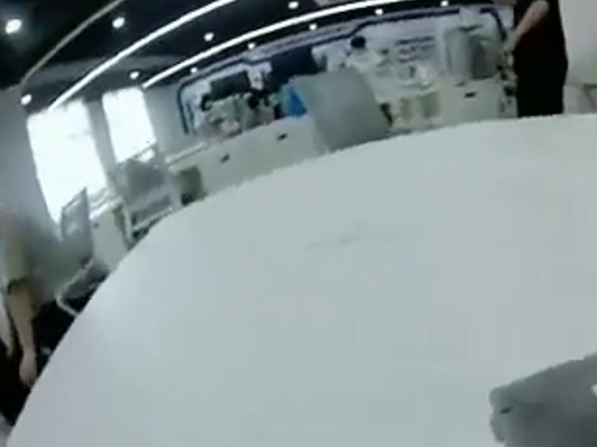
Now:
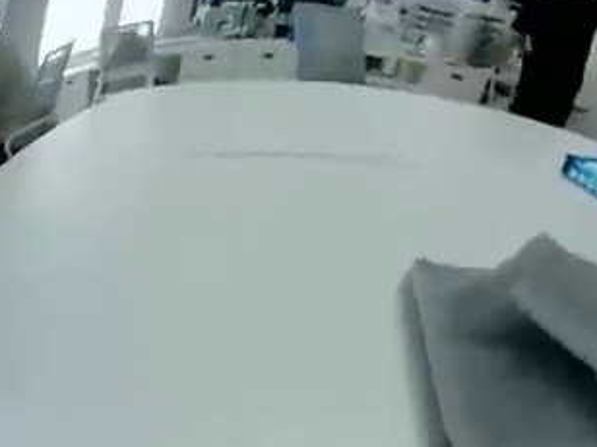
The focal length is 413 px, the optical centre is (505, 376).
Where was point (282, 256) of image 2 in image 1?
[473, 327]
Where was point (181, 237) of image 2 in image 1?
[352, 337]
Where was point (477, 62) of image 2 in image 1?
[482, 74]
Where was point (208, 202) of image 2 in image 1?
[354, 295]
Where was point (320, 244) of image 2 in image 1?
[500, 306]
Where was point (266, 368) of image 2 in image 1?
hidden
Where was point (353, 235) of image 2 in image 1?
[522, 287]
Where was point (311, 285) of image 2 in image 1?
[520, 347]
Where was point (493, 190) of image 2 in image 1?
out of view
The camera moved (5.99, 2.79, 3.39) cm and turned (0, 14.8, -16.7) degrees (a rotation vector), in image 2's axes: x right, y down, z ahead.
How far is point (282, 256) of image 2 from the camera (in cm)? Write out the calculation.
In image 1: (473, 327)
Lens distortion: too large to triangulate
Estimated depth ≈ 21.8 cm
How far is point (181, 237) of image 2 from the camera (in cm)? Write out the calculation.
In image 1: (352, 337)
Lens distortion: too large to triangulate
Estimated depth ≈ 19.9 cm
